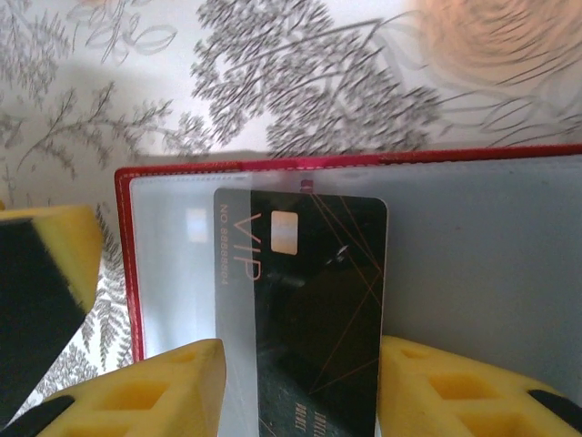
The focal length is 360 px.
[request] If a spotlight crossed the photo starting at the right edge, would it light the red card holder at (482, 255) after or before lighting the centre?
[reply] Before
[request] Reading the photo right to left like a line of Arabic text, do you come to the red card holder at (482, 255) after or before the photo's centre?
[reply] Before
